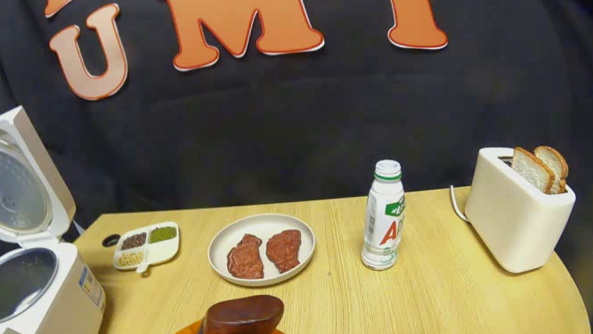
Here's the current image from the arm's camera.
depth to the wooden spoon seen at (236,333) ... 3.3in
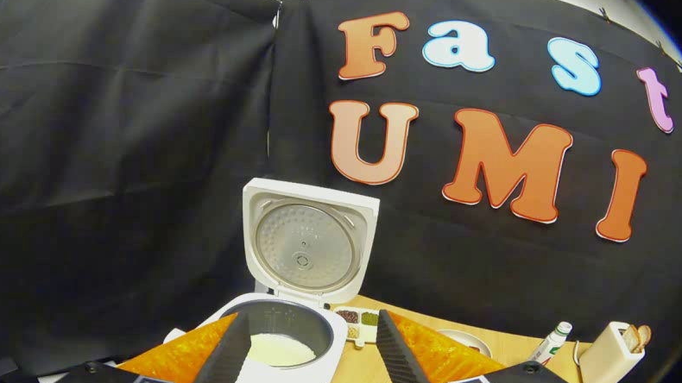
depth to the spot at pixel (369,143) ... 35.0in
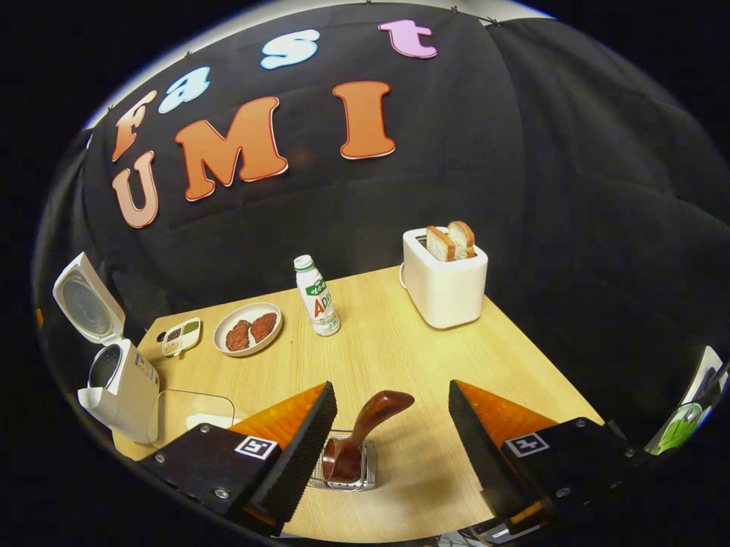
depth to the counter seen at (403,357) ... 16.2in
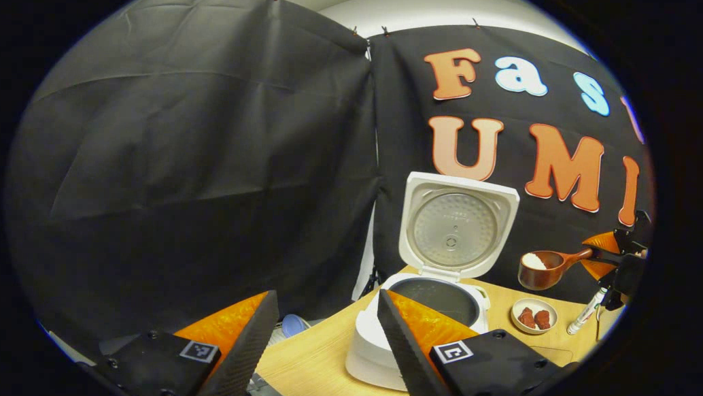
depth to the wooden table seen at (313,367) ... 12.1in
